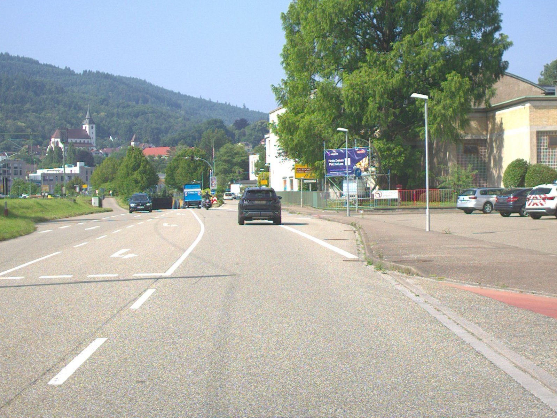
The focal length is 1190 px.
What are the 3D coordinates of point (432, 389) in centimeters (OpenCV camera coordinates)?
(118, 138, 918)

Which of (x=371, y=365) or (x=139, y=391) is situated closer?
(x=139, y=391)

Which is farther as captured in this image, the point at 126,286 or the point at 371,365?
the point at 126,286

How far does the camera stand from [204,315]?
14733 mm

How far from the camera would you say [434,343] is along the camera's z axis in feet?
39.3

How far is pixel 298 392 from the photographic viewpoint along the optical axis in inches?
357

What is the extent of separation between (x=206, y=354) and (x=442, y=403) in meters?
3.08

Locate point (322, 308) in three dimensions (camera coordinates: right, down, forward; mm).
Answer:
(579, 1280, 15536)

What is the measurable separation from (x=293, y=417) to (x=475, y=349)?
3945mm

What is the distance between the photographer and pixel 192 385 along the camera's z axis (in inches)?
370

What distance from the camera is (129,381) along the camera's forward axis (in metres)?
9.57

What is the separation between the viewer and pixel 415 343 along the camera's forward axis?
470 inches

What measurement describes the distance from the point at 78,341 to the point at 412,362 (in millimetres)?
3441

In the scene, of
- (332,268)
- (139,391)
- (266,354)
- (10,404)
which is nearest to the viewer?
(10,404)

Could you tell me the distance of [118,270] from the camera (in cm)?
2279

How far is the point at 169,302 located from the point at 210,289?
6.95ft

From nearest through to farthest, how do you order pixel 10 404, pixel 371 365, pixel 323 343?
pixel 10 404 → pixel 371 365 → pixel 323 343

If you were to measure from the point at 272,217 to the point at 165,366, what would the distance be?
135 ft

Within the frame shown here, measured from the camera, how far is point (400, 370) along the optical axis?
1036 cm

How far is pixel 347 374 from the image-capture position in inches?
394

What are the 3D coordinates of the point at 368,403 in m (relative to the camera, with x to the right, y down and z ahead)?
(0.65, 1.40, 8.65)

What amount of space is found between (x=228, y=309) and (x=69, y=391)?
20.4 feet

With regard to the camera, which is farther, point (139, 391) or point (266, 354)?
point (266, 354)
